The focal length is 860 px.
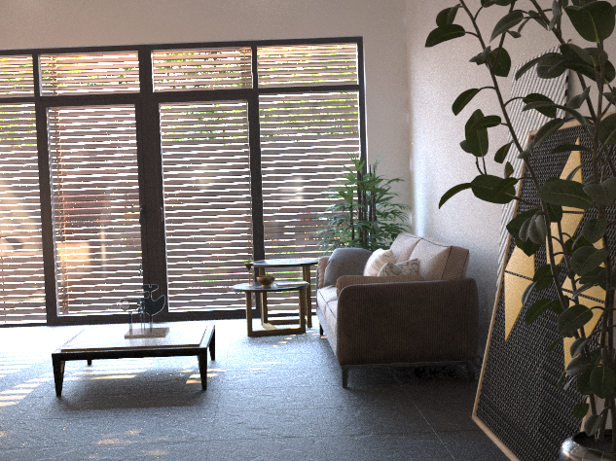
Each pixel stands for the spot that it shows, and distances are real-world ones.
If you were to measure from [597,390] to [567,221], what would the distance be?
4.34 ft

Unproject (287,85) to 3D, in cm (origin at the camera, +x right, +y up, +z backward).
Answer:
(-22, 153, -911)

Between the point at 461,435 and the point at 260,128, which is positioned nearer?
the point at 461,435

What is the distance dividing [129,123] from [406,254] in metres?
3.63

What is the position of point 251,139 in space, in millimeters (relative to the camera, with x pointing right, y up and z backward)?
(-595, 954, -9039)

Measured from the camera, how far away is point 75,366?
22.1 feet

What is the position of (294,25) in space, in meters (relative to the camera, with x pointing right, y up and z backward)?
(-0.14, 2.11, -8.92)

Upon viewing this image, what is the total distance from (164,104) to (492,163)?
4298 millimetres

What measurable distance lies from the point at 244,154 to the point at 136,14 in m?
1.81

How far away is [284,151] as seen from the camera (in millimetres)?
9138

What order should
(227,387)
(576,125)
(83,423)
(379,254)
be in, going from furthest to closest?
(379,254) → (227,387) → (83,423) → (576,125)

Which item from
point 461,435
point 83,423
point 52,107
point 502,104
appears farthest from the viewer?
point 52,107

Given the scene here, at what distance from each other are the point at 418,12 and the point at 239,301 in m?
3.46

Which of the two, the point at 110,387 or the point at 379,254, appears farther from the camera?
the point at 379,254

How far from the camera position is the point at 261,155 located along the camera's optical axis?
9124 mm

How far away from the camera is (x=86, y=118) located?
29.6ft

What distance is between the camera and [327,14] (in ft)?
29.3

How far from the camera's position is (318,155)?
30.1 ft

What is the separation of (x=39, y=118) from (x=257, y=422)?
5238 millimetres

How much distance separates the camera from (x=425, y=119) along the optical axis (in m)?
8.13

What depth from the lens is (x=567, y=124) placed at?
13.9ft

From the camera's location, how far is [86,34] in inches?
346

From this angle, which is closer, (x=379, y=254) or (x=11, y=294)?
(x=379, y=254)
